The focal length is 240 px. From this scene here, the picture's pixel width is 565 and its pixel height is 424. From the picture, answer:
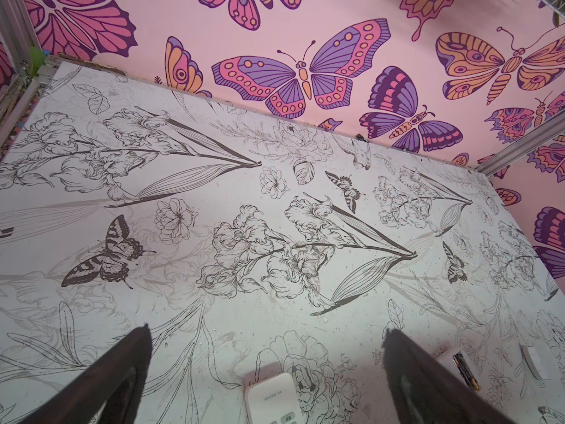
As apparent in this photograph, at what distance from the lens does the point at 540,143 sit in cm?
73.6

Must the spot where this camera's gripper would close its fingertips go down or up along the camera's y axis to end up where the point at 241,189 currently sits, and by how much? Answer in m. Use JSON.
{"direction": "up", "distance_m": 0.083}

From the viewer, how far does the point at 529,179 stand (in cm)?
75.9

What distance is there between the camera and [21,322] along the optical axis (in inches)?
8.14

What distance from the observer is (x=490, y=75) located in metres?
0.564

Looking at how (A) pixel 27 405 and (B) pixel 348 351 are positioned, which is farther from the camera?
(B) pixel 348 351

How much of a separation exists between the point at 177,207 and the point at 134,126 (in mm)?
151

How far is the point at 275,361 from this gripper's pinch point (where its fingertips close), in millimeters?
224

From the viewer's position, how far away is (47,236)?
24.6 cm

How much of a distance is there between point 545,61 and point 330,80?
1.563 feet

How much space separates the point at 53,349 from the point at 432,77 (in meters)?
0.749

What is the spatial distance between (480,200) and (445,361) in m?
0.509

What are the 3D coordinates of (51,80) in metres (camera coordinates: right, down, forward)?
(-0.356, -0.189, 0.336)

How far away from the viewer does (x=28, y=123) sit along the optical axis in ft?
0.956

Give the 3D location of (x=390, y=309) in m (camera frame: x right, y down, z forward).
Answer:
(0.170, 0.144, 0.394)

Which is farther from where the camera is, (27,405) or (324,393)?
(324,393)

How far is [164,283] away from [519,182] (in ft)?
3.308

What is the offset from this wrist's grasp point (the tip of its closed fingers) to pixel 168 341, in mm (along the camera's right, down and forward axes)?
(-115, 81, 155)

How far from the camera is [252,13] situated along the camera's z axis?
386 mm

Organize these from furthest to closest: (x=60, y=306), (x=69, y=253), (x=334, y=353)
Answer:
(x=334, y=353)
(x=69, y=253)
(x=60, y=306)

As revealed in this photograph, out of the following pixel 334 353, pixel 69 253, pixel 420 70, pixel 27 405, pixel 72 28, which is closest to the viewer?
pixel 27 405

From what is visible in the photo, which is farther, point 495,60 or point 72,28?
point 495,60

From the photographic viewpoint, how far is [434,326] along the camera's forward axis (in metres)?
0.415

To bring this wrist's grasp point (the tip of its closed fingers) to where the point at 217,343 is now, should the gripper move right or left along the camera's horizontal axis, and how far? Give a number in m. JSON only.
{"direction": "left", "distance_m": 0.067}

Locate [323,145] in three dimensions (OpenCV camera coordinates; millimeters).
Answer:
(89, -140, 537)

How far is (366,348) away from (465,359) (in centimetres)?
17.1

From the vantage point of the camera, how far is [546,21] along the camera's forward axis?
486mm
